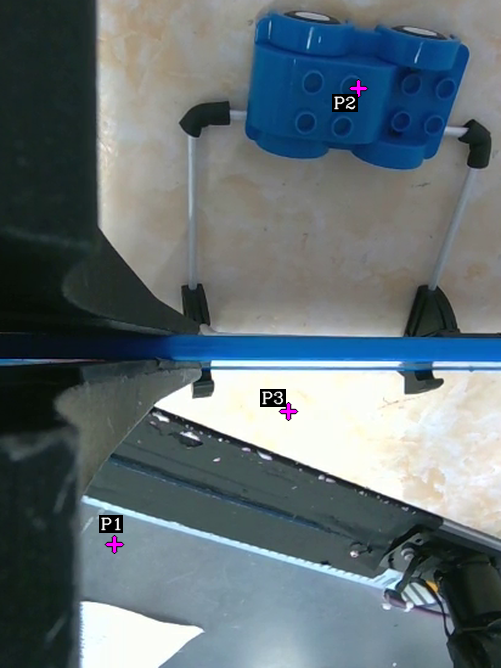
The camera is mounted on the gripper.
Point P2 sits 22 centimeters from the camera.
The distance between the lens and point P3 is 40 centimeters.
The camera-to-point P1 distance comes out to 49 centimeters.
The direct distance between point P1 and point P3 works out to 23 centimeters.
